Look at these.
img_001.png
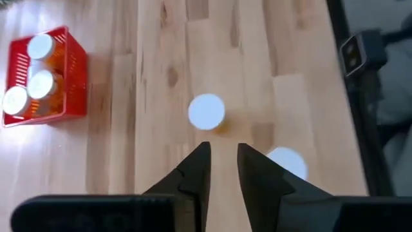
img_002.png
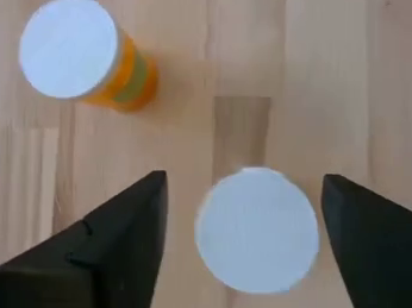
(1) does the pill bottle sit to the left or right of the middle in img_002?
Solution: left
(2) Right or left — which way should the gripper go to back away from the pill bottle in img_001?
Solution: right
